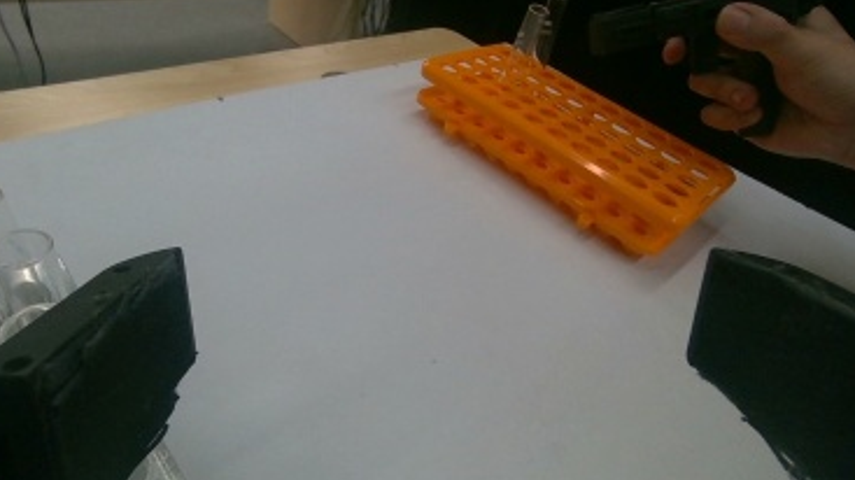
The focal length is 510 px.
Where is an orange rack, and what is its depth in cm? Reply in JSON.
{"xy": [581, 140], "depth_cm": 37.8}
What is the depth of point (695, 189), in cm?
35.8
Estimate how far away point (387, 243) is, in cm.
32.7
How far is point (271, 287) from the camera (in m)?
0.282
